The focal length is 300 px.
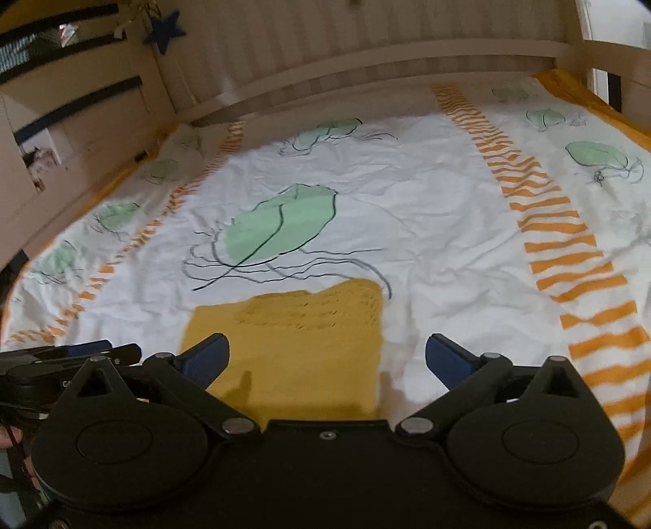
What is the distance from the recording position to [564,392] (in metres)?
0.060

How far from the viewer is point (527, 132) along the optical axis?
52.9 cm

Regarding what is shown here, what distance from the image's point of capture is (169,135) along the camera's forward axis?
1196mm

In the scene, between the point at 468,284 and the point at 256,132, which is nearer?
the point at 468,284

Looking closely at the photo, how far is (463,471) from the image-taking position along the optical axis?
0.043 m

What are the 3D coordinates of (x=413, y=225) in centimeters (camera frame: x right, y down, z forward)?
(11.2, -5.6, 38.9)

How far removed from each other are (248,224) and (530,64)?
3.976ft

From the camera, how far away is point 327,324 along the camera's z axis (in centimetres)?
24.8

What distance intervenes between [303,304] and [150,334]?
9.72 inches

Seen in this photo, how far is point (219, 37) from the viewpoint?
1.037m

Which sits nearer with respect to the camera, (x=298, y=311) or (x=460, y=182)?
(x=298, y=311)

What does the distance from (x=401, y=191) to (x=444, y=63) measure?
2.964 ft

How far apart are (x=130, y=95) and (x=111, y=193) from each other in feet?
2.017

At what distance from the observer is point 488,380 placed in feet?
0.225

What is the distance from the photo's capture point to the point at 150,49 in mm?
1064

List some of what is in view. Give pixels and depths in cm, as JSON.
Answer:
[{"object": "garment", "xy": [301, 345], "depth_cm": 24.0}]

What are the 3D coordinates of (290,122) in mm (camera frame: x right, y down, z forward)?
(-150, -561, 1075)

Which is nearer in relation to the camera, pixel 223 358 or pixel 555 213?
pixel 223 358
